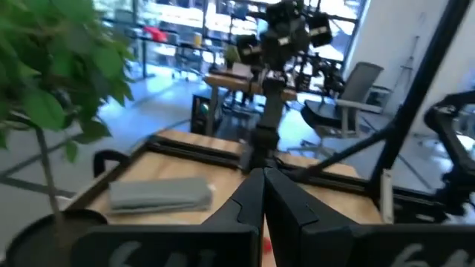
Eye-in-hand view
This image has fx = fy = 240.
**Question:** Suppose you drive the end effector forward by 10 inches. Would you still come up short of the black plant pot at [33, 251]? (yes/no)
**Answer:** No.

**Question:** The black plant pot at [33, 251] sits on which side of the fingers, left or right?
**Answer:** Left, that's it.

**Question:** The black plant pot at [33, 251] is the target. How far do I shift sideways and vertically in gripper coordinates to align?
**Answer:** Move 11.8 inches left and 8.3 inches down.

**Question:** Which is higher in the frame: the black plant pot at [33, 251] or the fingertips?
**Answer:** The fingertips are higher in the frame.

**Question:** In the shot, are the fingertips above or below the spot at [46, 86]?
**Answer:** In the shot, the fingertips are below the spot at [46, 86].

